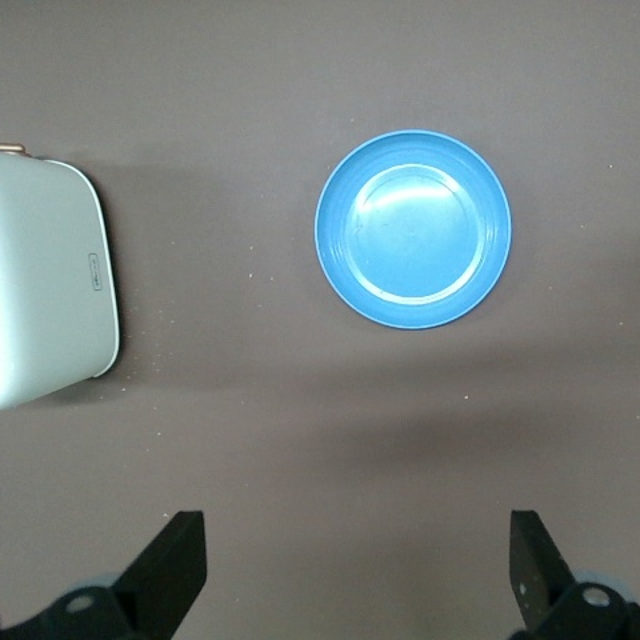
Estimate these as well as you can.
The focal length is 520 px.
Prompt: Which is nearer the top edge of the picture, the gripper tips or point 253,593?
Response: The gripper tips.

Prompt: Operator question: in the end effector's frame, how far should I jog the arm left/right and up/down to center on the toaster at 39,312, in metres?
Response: Left: 0.294 m and up: 0.049 m.

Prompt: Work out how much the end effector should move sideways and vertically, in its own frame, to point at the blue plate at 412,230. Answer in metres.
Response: Right: 0.031 m and up: 0.129 m.

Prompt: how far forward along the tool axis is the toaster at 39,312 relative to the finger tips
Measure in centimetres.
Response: ~28.2 cm.

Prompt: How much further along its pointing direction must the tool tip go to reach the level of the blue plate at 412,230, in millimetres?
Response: ~390 mm.

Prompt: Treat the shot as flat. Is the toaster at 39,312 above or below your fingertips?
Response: Above.

